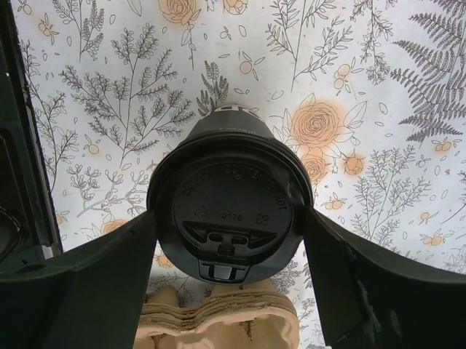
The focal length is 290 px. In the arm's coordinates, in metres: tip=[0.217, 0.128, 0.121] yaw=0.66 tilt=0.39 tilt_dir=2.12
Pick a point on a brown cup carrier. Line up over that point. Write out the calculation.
Brown cup carrier: pixel (253, 316)
Spot straight below the gripper: (230, 214)
Error right in the picture ≈ 0.023 m
Error up in the picture ≈ -0.158 m
Picture right, in the arm's axes = (cos(yaw), sin(yaw)) = (cos(0.66), sin(0.66)) = (0.790, 0.613)
Picture up, in the arm's axes = (-sin(yaw), cos(yaw)) = (-0.613, 0.790)
Move = error right · picture right + error up · picture up = 0.023 · (0.790, 0.613) + (-0.158) · (-0.613, 0.790) = (0.115, -0.111) m
New position = tip + move = (0.217, 0.128) + (0.115, -0.111) = (0.332, 0.017) m
Distance to move = √(0.115² + (-0.111)²) = 0.160 m
Lined up before moving (within 0.02 m)? 0.160 ≥ 0.02, so no
